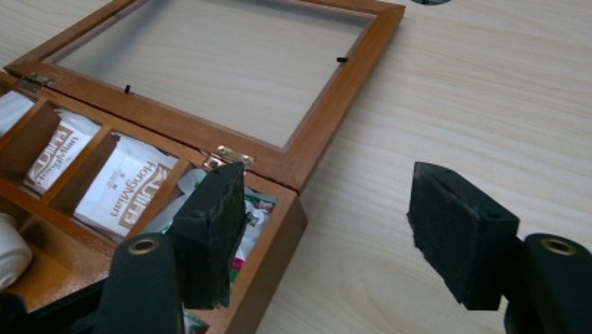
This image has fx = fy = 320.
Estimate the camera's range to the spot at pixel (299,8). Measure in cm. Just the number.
29.4
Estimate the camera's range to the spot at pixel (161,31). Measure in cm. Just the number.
31.2
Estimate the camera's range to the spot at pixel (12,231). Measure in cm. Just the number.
20.9
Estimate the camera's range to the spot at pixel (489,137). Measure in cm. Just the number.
21.2
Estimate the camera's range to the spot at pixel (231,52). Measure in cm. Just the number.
28.4
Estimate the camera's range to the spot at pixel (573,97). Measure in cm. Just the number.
21.6
